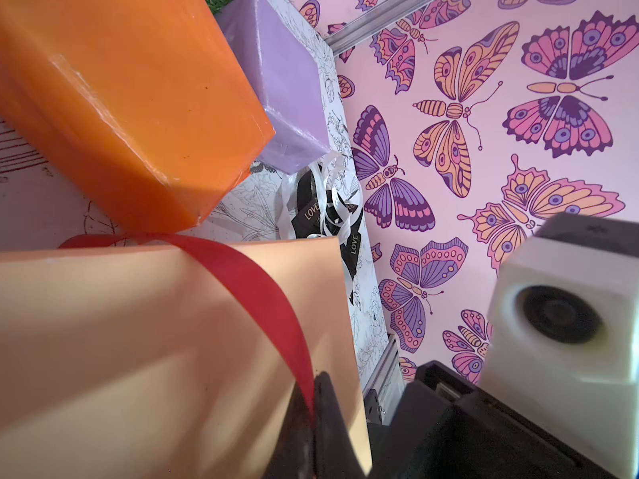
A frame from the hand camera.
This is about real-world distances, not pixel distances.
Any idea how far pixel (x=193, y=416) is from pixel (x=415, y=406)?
around 9.1 centimetres

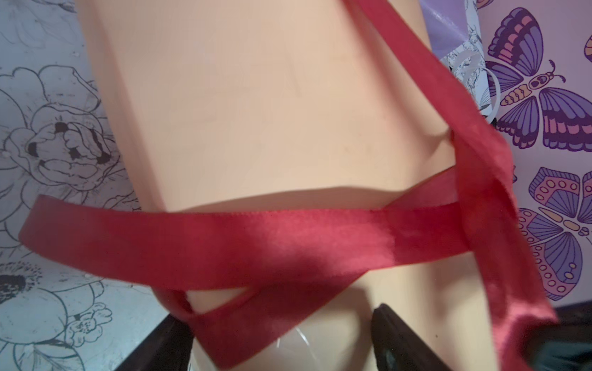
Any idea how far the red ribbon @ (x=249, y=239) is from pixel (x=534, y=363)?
around 11.3 centimetres

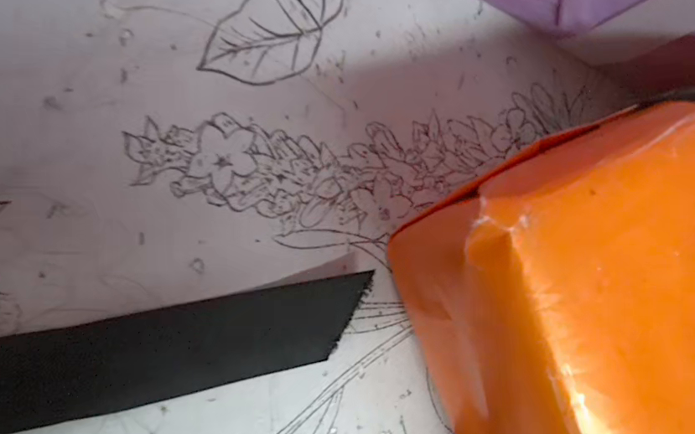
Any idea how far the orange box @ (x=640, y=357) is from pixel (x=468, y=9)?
around 13.5 centimetres

